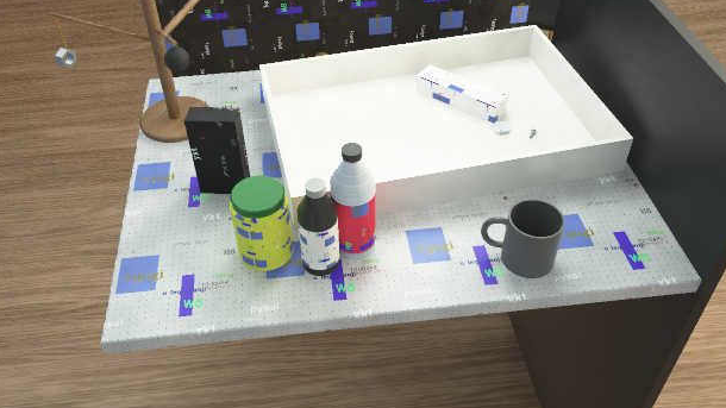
Question: How far does the ball at pixel 176,58 lie from the point of view of this shot? Tell me briefly.
Answer: It's about 115.1 centimeters away.

Question: How far is the box at pixel 217,148 from me, looking through this camera? Tell me briefly.
Answer: It's 114.5 centimeters away.

Question: Between point 36,183 and the bottle at pixel 354,204, which is further from where the shot was taken? Tell me briefly.
Answer: It would be point 36,183.

Question: quick check: point 264,215 or point 213,215 closer to cam? Tell me briefly.
Answer: The closer one is point 264,215.

Question: In this photo, does point 454,173 lie less than 50 centimeters from the point the shot was taken from? (Y/N)
Answer: N.

Question: Please give distance of point 538,157 from the ball at pixel 176,58. Tell me briefly.
Answer: About 63.8 centimeters apart.

Question: Compute the depth of point 538,157 in camera coordinates. Tell me briefly.
Answer: It's about 117.9 centimeters away.

Question: Report the depth value at point 205,127. Tell me briefly.
Answer: The camera is 111.5 centimeters from point 205,127.

